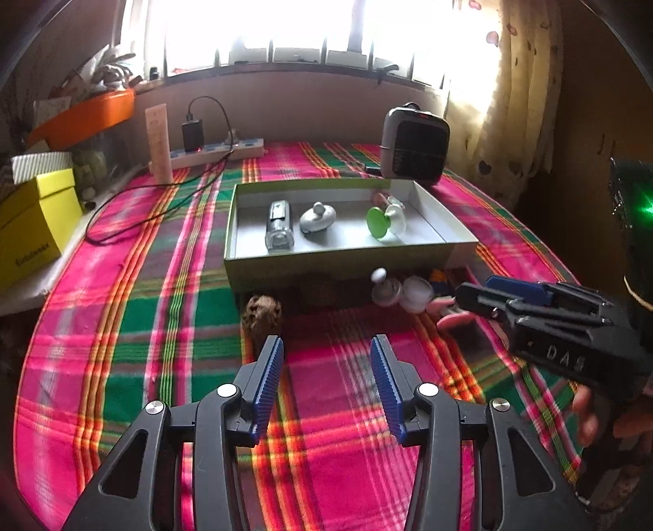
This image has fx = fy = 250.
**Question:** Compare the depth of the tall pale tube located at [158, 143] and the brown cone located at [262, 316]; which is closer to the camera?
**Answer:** the brown cone

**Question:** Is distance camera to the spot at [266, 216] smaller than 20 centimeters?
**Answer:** no

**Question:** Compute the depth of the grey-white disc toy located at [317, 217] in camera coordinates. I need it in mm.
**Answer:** 251 millimeters

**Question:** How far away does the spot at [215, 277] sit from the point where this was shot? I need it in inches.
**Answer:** 8.1 inches

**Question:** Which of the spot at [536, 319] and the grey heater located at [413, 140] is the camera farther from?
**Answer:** the grey heater located at [413, 140]

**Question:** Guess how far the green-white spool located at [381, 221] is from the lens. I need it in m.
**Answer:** 0.250 meters

